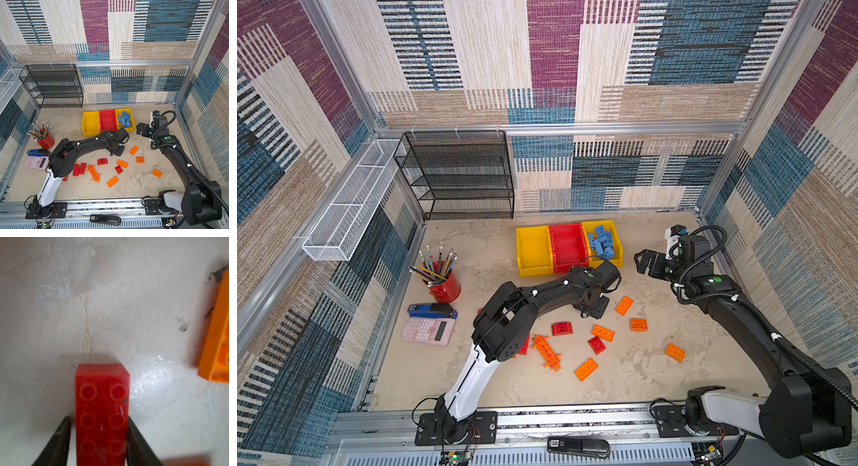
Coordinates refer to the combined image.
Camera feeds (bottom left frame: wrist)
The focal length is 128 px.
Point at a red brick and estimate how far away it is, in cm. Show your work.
Position in the image: (101, 393)
Opposite edges: (75, 414), (128, 414)
Size in the image = 128 − 75 = 53 px
Actual size ≈ 2.9 cm
Depth = focal length × actual size / size in the image = 128 × 2.9 / 53 = 7.0 cm
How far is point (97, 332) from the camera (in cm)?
8.6
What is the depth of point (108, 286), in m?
0.082
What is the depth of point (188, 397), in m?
0.095
